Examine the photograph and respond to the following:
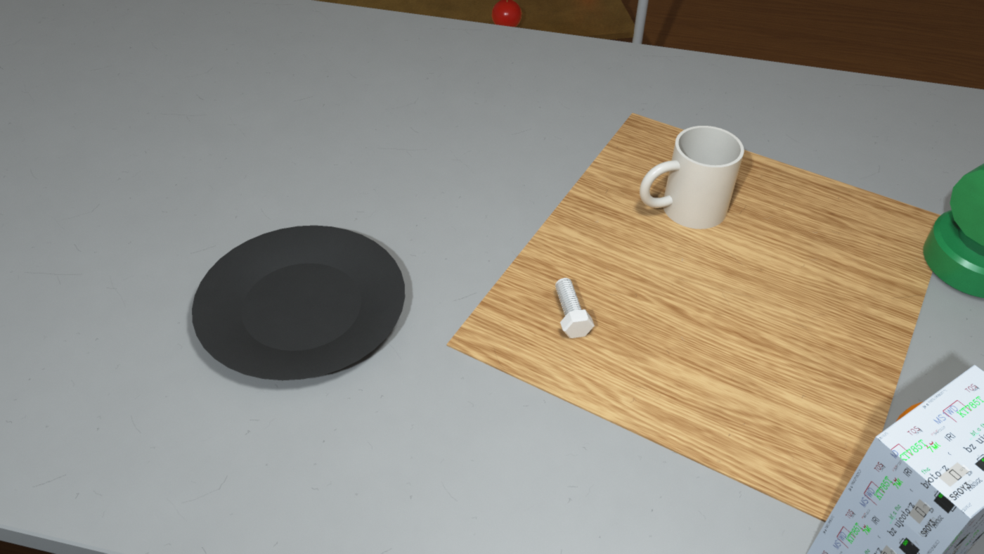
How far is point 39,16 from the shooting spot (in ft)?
3.753

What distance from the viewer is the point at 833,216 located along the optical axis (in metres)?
0.890

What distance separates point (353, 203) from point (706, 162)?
1.194 ft

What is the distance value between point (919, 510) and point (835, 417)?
212mm

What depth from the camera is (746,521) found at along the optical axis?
0.652 meters

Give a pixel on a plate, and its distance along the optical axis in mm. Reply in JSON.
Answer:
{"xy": [298, 302], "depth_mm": 793}

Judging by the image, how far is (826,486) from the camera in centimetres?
67.2

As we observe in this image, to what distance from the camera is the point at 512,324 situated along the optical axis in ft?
2.564

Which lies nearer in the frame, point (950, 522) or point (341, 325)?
point (950, 522)

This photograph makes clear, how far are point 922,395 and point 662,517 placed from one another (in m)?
0.263

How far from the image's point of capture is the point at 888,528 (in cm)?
53.7

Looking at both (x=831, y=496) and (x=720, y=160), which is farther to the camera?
(x=720, y=160)

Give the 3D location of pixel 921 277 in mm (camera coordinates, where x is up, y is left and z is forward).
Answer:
(0, -410, 831)

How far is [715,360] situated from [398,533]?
31.1cm

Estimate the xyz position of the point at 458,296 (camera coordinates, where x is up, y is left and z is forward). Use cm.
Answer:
(-1.8, 3.1, 80.7)

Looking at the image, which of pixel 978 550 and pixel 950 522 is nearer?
pixel 950 522

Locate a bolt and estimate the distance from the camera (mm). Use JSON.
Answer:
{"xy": [573, 311], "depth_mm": 768}

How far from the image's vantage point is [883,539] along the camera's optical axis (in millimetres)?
545

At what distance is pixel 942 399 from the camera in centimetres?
53.2
